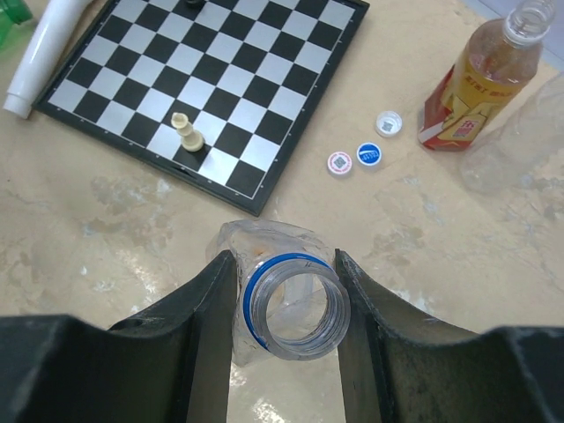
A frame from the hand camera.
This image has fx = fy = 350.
Operator: Which is the more distant of the uncapped juice bottle at 481,84 and the point at 172,188?
Robot: point at 172,188
Operator: When you look at this photo, can you tell me which of the two, the point at 89,18 or the point at 391,404, is positioned farther away from the camera that took it?
Robot: point at 89,18
Operator: Tell which is farther away: the point at 228,55 or the point at 322,276.
Robot: point at 228,55
Operator: is the camera less than 100 cm away from the point at 359,141
Robot: yes
Operator: Depth estimate for the point at 517,193, please. In cm, please. Number only.
Robot: 40.6
Operator: Distance from the point at 359,141 to the uncapped juice bottle at 481,84 in cm? Number only.
Robot: 15.3
Operator: Judging from the image, how far is the point at 228,55 from the point at 322,276 in cm? Number only.
Robot: 38.9
